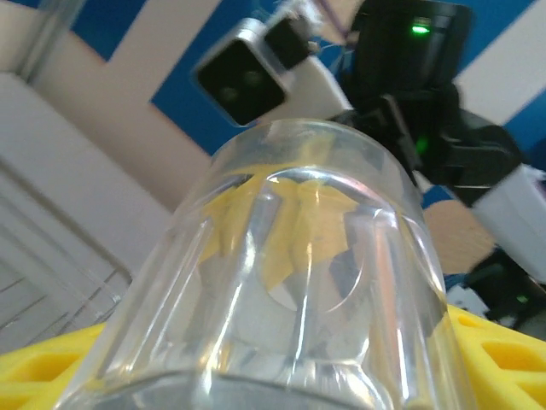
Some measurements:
(1) Can you estimate how far pixel [504, 76] is from pixel [205, 52]?
A. 16.1 cm
B. 24.3 cm
C. 36.6 cm
D. 55.1 cm
Solution: D. 55.1 cm
(2) Does pixel [205, 52] or pixel [533, 277] sit farther from the camera?
A. pixel [533, 277]
B. pixel [205, 52]
Solution: B. pixel [205, 52]
(3) Would you say pixel [119, 241] is behind pixel [162, 193], depth-wise, from the camera's view?
A. No
B. Yes
Solution: A. No
(4) Is it pixel [37, 255] or pixel [502, 239] that's farther from the camera?
A. pixel [502, 239]
B. pixel [37, 255]
Solution: B. pixel [37, 255]
